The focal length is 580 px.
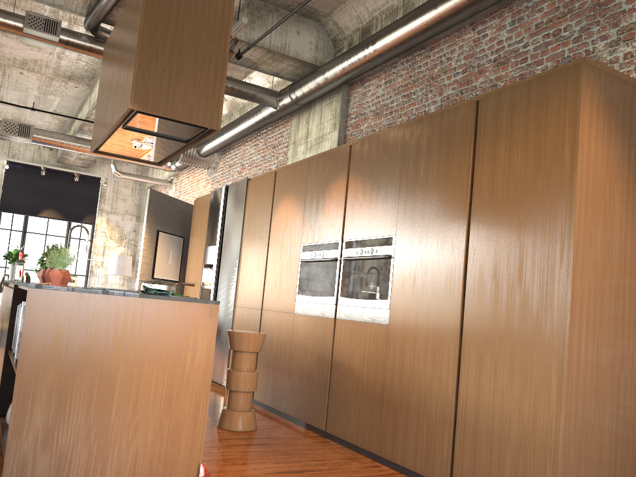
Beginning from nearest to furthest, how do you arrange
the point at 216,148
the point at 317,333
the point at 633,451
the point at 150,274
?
the point at 633,451, the point at 317,333, the point at 150,274, the point at 216,148

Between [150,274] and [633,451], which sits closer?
[633,451]

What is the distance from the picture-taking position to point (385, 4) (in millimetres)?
7215

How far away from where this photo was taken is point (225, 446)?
16.4 feet

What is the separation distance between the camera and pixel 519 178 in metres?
4.02

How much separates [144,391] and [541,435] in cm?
257

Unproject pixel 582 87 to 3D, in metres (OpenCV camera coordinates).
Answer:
(1.67, -0.95, 3.70)

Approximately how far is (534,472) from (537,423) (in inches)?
12.0

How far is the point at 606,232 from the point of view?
12.3ft

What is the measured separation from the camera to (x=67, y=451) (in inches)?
141

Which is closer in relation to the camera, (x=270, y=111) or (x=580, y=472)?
(x=580, y=472)

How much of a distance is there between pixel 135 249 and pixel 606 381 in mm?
15546

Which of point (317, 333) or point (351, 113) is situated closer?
point (317, 333)

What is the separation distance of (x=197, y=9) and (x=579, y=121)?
9.04 feet

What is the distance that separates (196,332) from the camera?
4038 mm

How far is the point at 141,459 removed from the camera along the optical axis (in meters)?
3.80

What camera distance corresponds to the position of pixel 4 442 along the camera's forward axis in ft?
13.6

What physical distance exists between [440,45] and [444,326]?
347 centimetres

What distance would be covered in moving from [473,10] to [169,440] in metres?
4.60

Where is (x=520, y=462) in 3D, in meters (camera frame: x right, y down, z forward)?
(1.30, 1.43, 3.66)

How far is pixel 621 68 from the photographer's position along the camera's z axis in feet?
14.7

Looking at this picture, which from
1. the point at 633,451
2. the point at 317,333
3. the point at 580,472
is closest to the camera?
the point at 580,472

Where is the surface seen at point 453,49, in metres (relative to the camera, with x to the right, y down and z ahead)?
(1.44, -2.01, 6.23)
